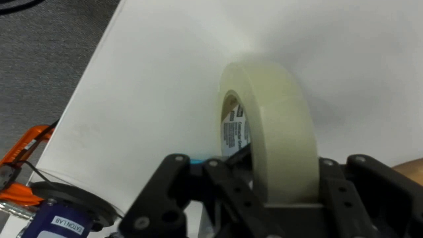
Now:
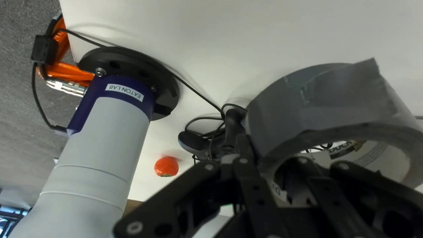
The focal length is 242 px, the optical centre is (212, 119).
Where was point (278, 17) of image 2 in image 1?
[202, 211]
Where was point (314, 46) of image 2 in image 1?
hidden
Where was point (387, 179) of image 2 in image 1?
on the gripper
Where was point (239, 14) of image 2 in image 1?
hidden
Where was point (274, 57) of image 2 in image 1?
[195, 222]
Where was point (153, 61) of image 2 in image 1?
[102, 202]
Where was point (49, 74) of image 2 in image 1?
[1, 196]
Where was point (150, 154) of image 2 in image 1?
out of view
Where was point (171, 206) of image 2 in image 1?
on the gripper
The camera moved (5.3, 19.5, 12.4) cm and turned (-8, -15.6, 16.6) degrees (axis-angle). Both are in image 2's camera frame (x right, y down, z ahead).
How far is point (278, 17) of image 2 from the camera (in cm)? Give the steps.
Match in image 1: (202, 211)
Lens distortion: small
With the camera's turn undone = (202, 211) rotated by (8, 15.6, -16.6) degrees = (289, 167)
Disparity in y = 167 - 17 = 150 px
Pixels from centre = 167 - 119 = 48 px
Depth = (focal length * move down - pixels from centre * move ahead) / disparity = (242 * 19.5 - 48 * 12.4) / 150 = (4719 - 595.2) / 150 = 4123.8 / 150 = 27.5 cm
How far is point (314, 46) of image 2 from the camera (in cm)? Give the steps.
Match in image 1: hidden, so can't triangulate
Depth by eye ~ 30.8 cm
